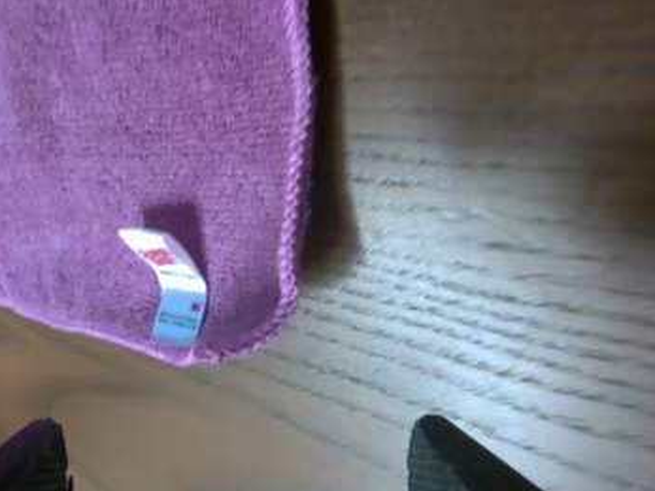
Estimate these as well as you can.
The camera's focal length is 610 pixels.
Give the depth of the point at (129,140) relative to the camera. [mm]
158 millimeters

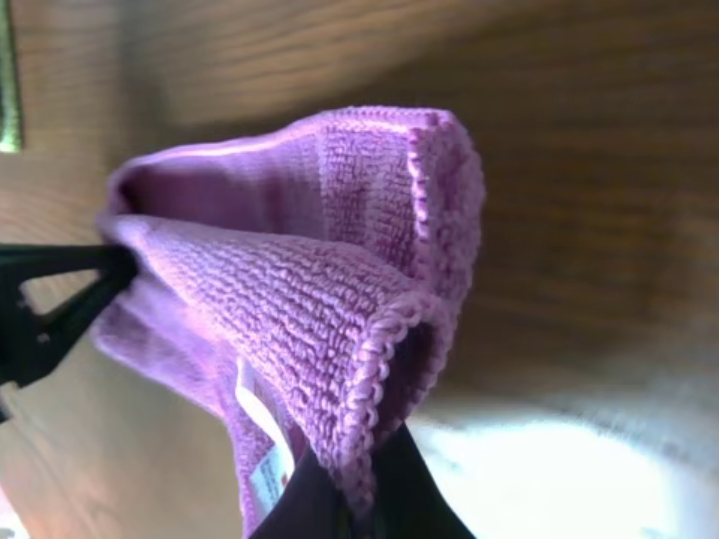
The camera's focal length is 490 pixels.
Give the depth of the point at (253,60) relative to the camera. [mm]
194 millimeters

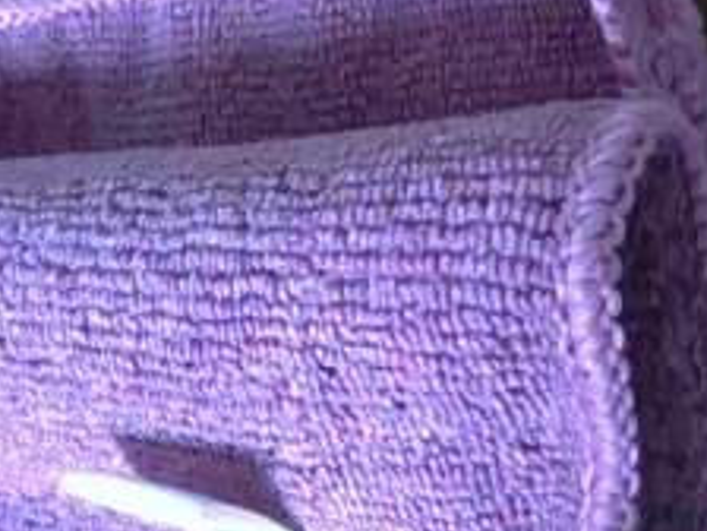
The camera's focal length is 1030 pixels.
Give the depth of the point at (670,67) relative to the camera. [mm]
101 millimeters

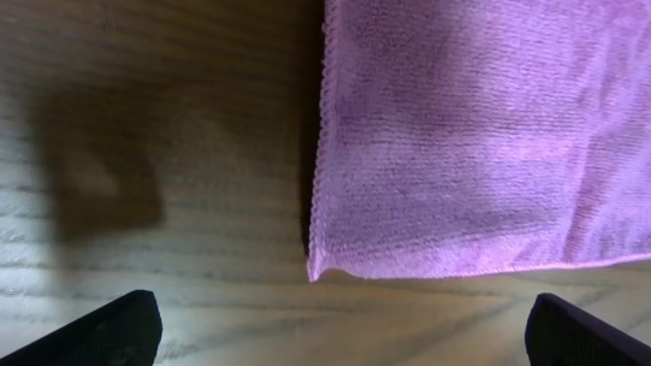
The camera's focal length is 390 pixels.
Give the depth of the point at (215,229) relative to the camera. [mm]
126 millimeters

